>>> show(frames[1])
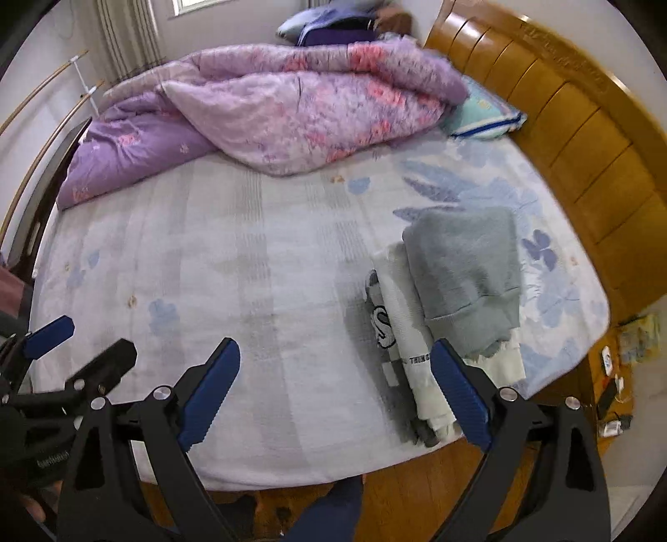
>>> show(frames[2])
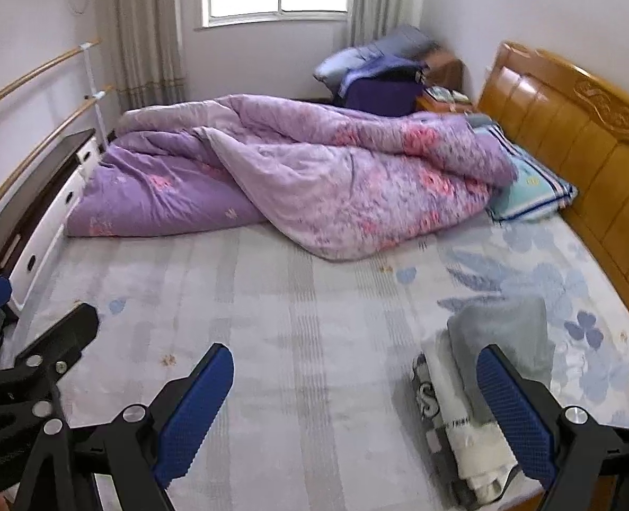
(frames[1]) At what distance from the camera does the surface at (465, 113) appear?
778 millimetres
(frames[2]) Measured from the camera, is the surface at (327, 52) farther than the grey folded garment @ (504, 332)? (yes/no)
yes
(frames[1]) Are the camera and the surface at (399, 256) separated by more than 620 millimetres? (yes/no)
no
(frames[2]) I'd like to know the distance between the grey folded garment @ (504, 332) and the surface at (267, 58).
3120 millimetres
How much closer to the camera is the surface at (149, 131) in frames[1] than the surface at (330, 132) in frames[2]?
507 millimetres
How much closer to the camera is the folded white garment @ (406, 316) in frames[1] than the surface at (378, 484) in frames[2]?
129 millimetres
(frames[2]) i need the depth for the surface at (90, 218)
957 millimetres
